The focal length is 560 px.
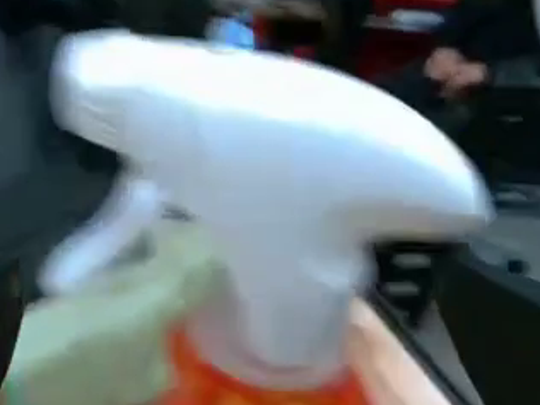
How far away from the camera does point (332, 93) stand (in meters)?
0.10

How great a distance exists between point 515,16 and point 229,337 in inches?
64.10

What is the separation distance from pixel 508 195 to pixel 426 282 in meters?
0.98

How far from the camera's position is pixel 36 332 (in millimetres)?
310

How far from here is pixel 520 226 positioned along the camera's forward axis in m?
2.48

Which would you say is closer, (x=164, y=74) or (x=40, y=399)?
(x=164, y=74)

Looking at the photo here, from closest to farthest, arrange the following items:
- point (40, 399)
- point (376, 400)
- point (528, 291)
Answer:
point (528, 291), point (40, 399), point (376, 400)

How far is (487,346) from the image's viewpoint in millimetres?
99

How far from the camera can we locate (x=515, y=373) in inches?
3.68

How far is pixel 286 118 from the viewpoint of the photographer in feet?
0.31

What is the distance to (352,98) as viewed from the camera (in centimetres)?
10.1

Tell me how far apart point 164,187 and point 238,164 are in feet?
0.05

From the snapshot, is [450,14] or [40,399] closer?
[40,399]

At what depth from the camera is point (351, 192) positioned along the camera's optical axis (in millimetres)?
100

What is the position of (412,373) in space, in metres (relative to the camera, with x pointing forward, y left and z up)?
(0.462, -0.110, -0.135)

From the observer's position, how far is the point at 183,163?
100 mm

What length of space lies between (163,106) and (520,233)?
8.365ft

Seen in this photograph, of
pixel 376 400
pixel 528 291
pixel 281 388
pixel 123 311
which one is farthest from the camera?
pixel 376 400

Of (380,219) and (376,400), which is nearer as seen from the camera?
(380,219)

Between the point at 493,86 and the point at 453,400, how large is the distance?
406 millimetres

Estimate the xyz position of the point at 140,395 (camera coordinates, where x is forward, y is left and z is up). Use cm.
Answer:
(35.2, 8.4, -12.5)

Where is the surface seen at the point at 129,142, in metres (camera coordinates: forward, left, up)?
(0.104, 0.027, 0.012)

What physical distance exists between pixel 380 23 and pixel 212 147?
6.750 feet
